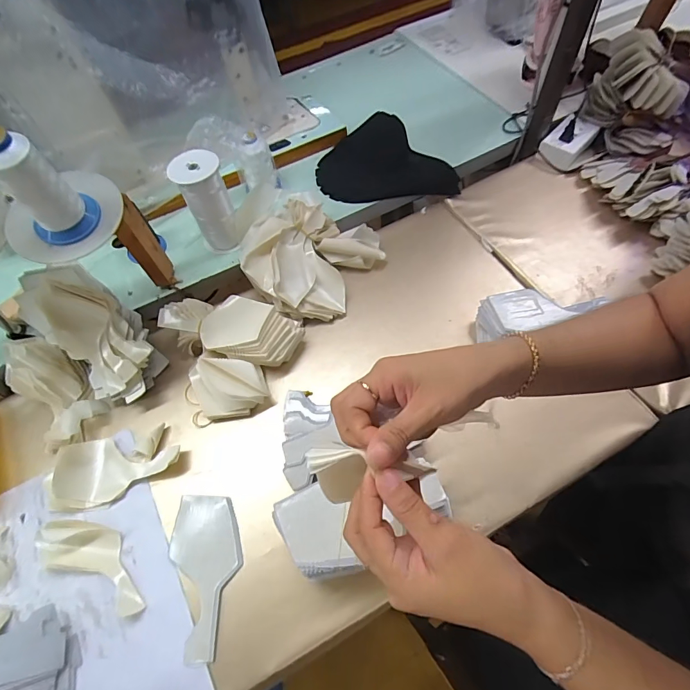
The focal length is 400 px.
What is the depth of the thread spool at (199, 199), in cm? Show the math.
Endpoints: (181, 153), (237, 246)
Physical size ≈ 18.7 cm
Size in the image = √((237 − 181)² + (246 − 153)²) = 109 px
Depth = focal length × physical size ÷ size in the image = 400 × 18.7 ÷ 109 = 68.6 cm
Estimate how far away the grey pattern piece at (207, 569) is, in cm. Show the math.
Endpoints: (187, 495), (211, 663)
Physical size ≈ 21.2 cm
Size in the image = √((211 − 187)² + (663 − 495)²) = 170 px
Depth = focal length × physical size ÷ size in the image = 400 × 21.2 ÷ 170 = 49.9 cm
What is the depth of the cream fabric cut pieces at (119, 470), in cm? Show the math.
Endpoints: (45, 484), (179, 454)
Physical size ≈ 19.4 cm
Size in the image = √((179 − 45)² + (484 − 454)²) = 137 px
Depth = focal length × physical size ÷ size in the image = 400 × 19.4 ÷ 137 = 56.6 cm
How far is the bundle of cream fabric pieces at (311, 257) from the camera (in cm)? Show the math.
Endpoints: (244, 236), (345, 313)
Physical size ≈ 21.8 cm
Size in the image = √((345 − 244)² + (313 − 236)²) = 127 px
Depth = focal length × physical size ÷ size in the image = 400 × 21.8 ÷ 127 = 68.7 cm
